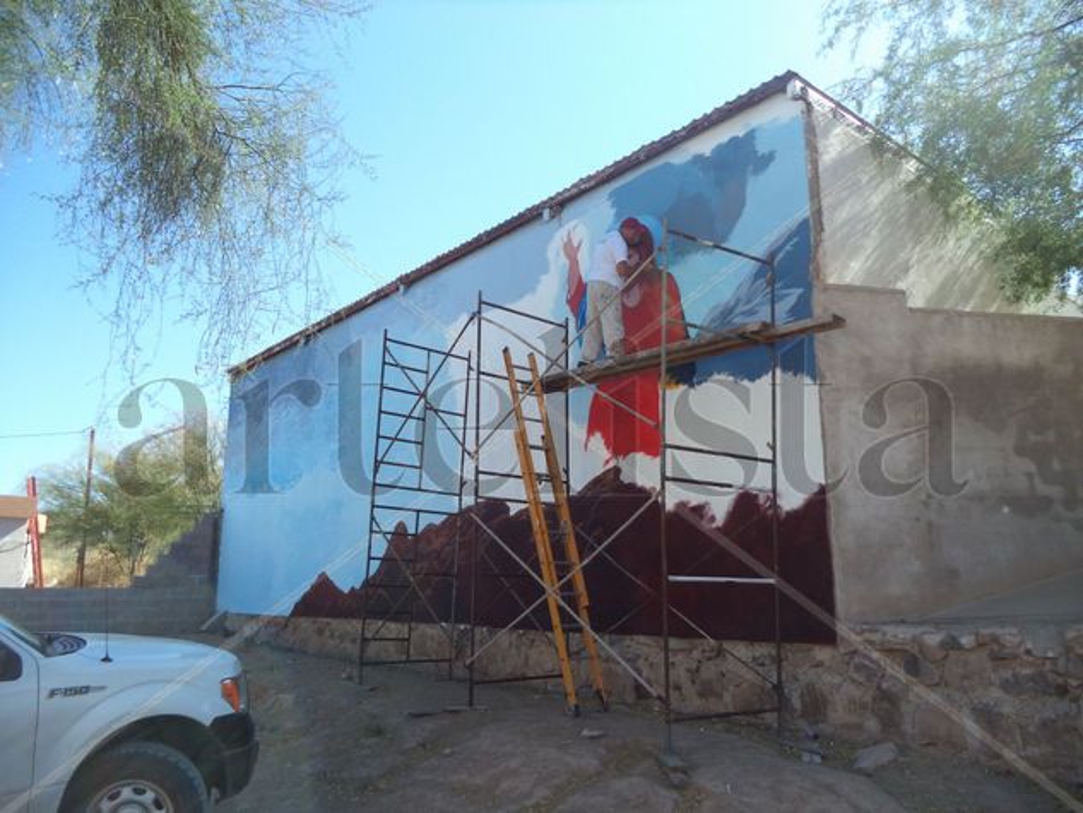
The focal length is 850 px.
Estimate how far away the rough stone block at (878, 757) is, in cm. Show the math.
Edges: (853, 766), (897, 749)
Real size: about 33.8 cm
Size in the image = sqrt((897 - 853)^2 + (766 - 749)^2) = 47 px
Depth = focal length * real size / size in the image = 850 * 33.8 / 47 = 611.3 cm
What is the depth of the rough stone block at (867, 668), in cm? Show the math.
Edges: (847, 657), (883, 677)
Real size: about 31.2 cm
Size in the image = sqrt((883 - 847)^2 + (677 - 657)^2) = 41 px
Depth = focal length * real size / size in the image = 850 * 31.2 / 41 = 646.8 cm
